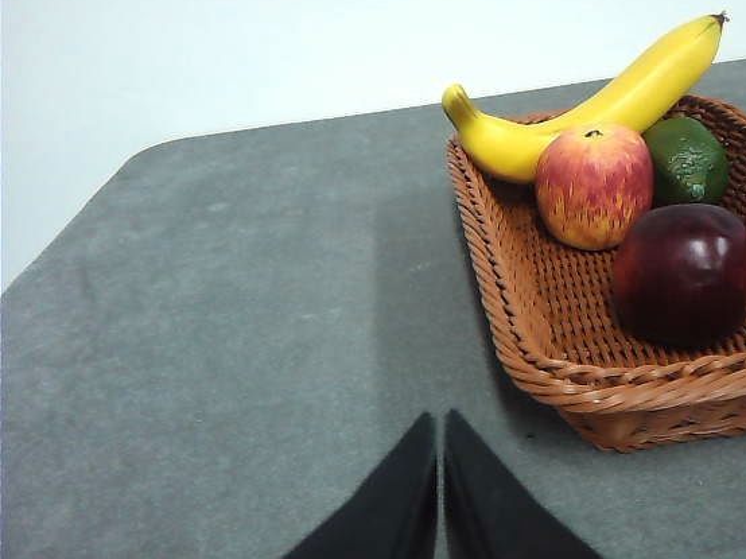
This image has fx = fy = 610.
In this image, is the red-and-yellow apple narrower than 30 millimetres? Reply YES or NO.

NO

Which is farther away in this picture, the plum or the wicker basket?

plum

